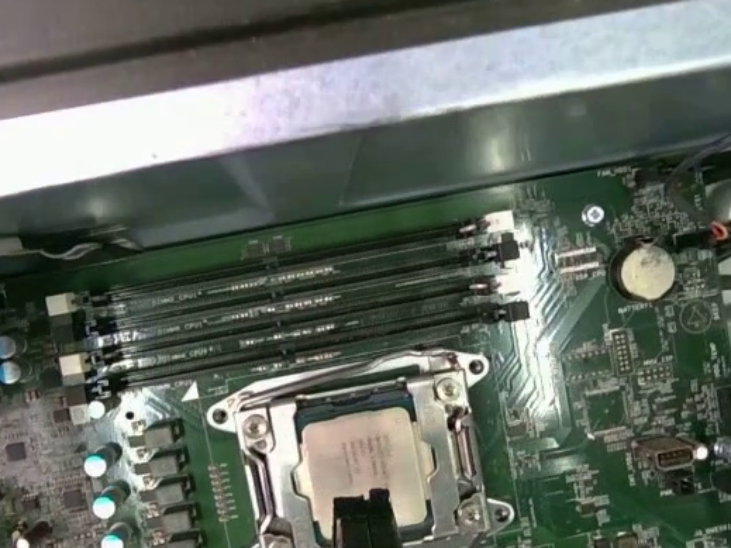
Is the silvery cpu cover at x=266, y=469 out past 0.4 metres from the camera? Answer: no
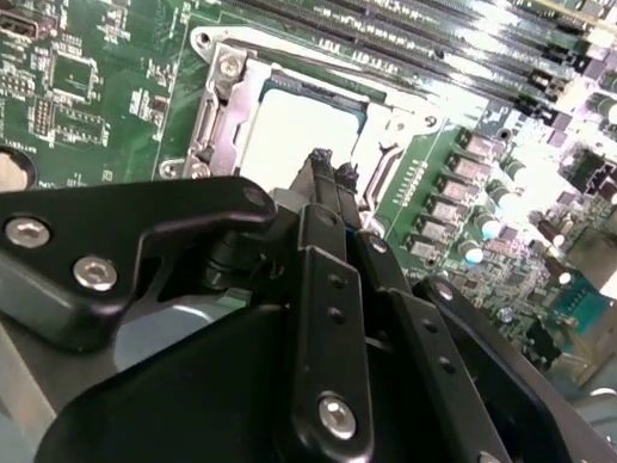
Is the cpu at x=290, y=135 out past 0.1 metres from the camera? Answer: yes
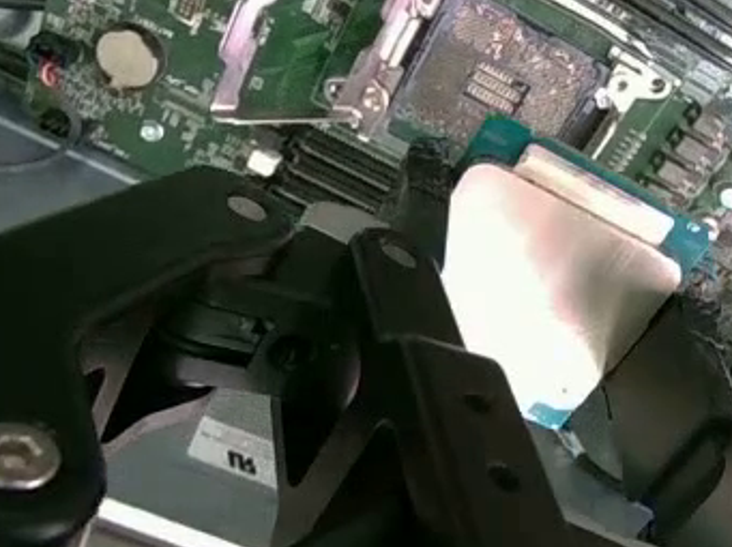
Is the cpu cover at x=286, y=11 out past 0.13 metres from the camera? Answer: yes
